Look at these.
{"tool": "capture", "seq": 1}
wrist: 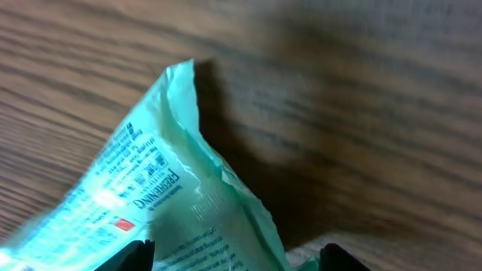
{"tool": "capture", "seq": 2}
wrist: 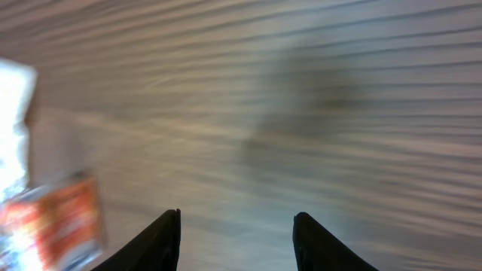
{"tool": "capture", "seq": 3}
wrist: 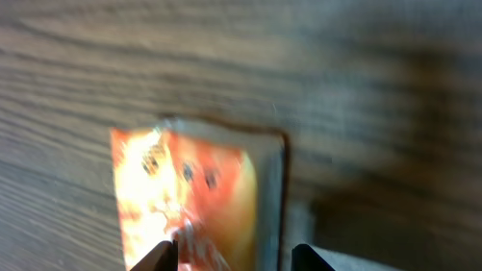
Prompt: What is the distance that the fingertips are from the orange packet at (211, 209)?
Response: 0.7 inches

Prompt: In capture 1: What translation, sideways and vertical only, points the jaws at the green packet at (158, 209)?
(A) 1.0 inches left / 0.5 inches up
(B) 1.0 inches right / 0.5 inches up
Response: (A)

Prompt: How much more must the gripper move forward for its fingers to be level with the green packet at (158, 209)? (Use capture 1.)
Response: 0.4 inches

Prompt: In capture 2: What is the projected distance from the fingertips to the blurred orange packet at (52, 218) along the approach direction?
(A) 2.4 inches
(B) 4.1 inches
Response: (A)

